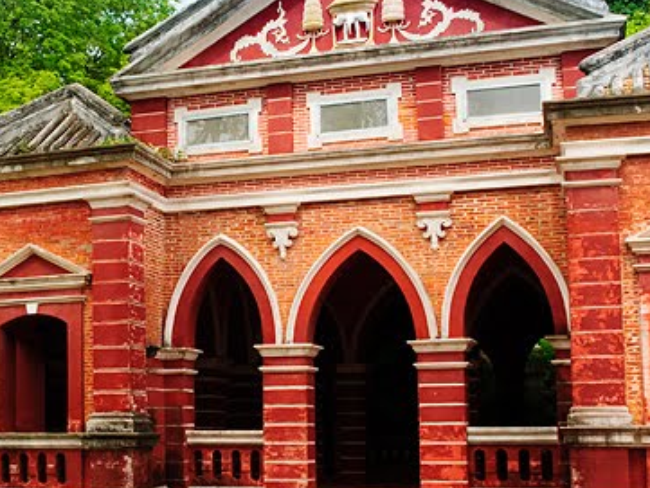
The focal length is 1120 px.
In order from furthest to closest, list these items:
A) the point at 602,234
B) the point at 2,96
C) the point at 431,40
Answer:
the point at 2,96 > the point at 431,40 > the point at 602,234

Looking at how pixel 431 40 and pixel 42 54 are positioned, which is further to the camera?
pixel 42 54

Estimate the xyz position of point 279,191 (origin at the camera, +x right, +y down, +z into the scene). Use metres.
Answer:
(-0.61, -0.69, 15.07)

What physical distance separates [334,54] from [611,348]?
18.3ft

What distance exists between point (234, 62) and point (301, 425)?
5.19m

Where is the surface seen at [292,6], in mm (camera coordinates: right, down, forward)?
(-474, -3336, 16041)

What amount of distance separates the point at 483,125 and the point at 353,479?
6.00m

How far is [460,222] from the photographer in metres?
14.6

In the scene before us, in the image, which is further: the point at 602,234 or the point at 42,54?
the point at 42,54

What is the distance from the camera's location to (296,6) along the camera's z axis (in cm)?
1603

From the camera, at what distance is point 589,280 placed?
12.4m

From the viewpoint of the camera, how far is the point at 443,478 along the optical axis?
14044 millimetres

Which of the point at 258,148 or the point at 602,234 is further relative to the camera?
the point at 258,148

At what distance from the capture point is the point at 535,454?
1377 centimetres

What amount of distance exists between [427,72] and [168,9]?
747 inches

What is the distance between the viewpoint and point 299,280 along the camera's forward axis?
1487 centimetres

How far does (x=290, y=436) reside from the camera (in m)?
14.6

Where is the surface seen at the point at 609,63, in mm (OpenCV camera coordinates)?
(3285, -2091, 13755)

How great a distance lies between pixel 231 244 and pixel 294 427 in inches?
102

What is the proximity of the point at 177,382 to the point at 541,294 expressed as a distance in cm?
753

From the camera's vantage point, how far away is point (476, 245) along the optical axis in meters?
14.4

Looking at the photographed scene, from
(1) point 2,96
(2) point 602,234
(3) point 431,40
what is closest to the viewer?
(2) point 602,234

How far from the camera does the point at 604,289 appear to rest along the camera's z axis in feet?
40.7
